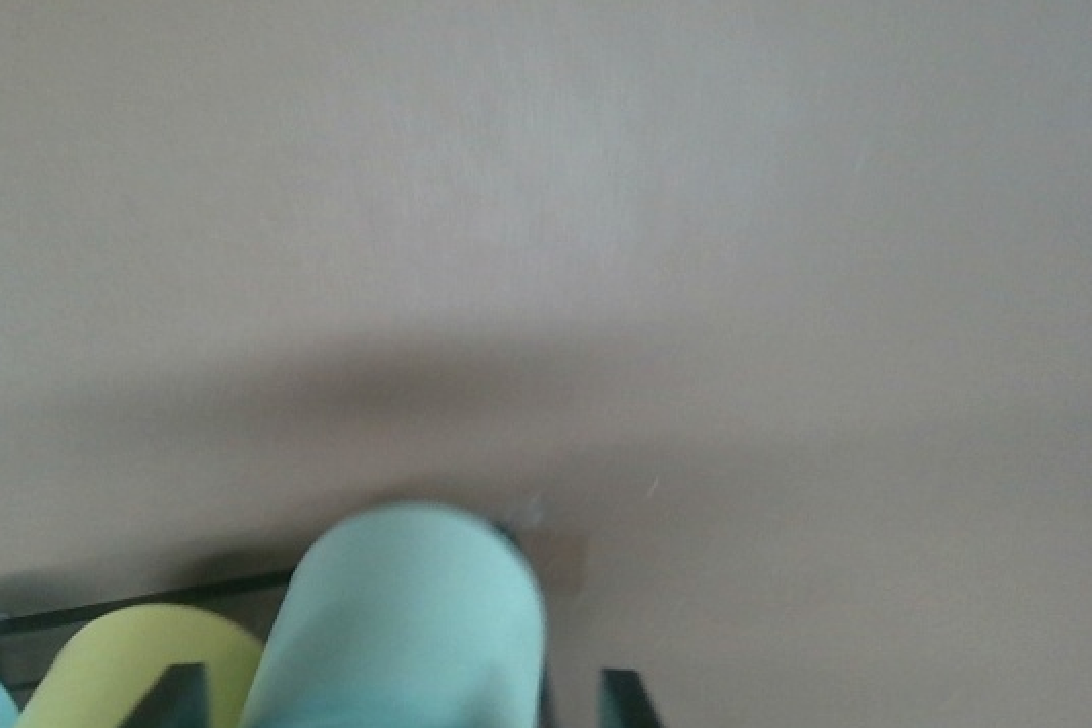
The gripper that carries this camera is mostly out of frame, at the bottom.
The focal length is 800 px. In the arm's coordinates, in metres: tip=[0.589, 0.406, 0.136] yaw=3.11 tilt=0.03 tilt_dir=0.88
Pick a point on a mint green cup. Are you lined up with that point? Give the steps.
Mint green cup: at (392, 704)
Spot straight below the gripper: (409, 698)
Error right in the picture ≈ -0.002 m
Error up in the picture ≈ 0.006 m
Picture right, in the arm's axes = (cos(yaw), sin(yaw)) = (cos(3.11), sin(3.11)) = (-1.000, 0.032)
Picture up, in the arm's axes = (-sin(yaw), cos(yaw)) = (-0.032, -1.000)
Move = error right · picture right + error up · picture up = -0.002 · (-1.000, 0.032) + 0.006 · (-0.032, -1.000) = (0.002, -0.006) m
New position = tip + move = (0.589, 0.406) + (0.002, -0.006) = (0.591, 0.400) m
Distance to move = √(0.002² + (-0.006)²) = 0.006 m
Lined up (within 0.02 m)? 0.006 < 0.02, so yes
